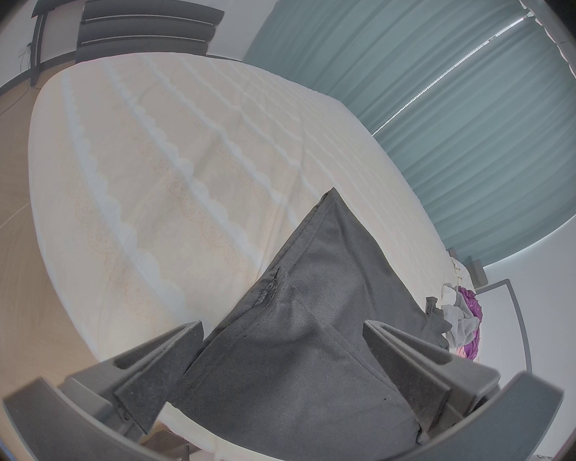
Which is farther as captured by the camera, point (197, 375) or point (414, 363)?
point (197, 375)

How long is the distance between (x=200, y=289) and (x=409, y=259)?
47.9 cm

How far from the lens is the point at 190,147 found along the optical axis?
16.9cm

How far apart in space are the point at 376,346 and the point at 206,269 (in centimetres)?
12.8

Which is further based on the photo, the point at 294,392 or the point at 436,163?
the point at 436,163

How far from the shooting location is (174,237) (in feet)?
0.408

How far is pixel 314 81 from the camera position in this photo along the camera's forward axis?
135.3 cm

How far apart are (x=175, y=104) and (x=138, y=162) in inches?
4.96

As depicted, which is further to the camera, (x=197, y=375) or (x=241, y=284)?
(x=241, y=284)

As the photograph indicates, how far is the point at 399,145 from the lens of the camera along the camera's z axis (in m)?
1.249

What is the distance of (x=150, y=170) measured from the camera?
5.18 inches

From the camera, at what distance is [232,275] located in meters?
0.140

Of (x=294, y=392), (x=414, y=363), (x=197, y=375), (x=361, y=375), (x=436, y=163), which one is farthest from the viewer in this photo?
(x=436, y=163)

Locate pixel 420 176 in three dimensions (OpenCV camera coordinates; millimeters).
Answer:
(1140, -479, 1261)

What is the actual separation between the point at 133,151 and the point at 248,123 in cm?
18.1

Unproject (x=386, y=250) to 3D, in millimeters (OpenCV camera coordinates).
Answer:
(204, 38, 330)

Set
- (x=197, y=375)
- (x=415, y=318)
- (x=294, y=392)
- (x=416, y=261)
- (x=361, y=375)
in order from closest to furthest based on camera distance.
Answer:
(x=197, y=375) → (x=294, y=392) → (x=361, y=375) → (x=415, y=318) → (x=416, y=261)

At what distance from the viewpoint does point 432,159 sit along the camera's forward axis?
3.751ft

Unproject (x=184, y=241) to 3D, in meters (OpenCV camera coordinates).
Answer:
(-0.084, 0.008, 0.128)

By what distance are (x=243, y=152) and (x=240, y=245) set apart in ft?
0.432

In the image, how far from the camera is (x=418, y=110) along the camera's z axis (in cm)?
102.7

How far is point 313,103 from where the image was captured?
22.52 inches

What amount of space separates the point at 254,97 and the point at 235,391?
458 millimetres
